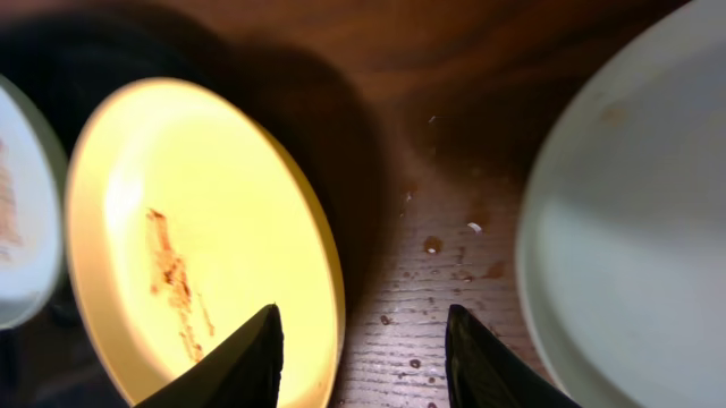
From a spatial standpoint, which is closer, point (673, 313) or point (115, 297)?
point (673, 313)

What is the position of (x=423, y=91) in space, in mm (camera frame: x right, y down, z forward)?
(29, -50, 165)

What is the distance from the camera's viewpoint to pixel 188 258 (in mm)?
204

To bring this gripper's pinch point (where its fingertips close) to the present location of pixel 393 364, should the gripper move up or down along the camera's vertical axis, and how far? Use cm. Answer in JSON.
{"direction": "down", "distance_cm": 4.5}

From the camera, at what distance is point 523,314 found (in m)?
0.16

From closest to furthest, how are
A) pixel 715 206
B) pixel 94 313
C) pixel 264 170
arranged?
pixel 715 206 → pixel 264 170 → pixel 94 313

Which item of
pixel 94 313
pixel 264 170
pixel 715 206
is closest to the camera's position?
pixel 715 206

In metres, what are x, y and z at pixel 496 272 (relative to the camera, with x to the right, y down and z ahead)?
(0.060, 0.031, 0.161)

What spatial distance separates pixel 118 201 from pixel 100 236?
2.4 cm

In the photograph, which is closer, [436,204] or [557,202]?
[557,202]

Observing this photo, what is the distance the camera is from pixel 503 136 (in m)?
0.15

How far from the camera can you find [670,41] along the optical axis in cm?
12.6

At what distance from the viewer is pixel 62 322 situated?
0.26 m

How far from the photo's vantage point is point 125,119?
0.19 metres

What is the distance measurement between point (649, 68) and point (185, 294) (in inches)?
9.38

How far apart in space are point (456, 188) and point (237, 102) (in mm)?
123

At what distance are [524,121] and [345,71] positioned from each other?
8.4 cm

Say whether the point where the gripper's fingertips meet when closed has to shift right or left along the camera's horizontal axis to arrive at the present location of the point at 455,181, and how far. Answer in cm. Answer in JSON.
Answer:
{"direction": "right", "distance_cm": 4.3}

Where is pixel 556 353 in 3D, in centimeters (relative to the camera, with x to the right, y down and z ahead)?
(7.8, 5.9, 14.4)

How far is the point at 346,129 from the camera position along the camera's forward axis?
0.585ft

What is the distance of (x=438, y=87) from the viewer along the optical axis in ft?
0.53

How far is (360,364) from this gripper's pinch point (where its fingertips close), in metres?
0.10

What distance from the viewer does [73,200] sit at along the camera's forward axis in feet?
0.67

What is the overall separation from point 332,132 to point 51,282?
227mm

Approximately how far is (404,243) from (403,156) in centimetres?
4.0

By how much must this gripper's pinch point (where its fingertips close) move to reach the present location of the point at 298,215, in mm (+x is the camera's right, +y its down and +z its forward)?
(-29, -29, 80)

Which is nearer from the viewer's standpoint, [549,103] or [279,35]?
[549,103]
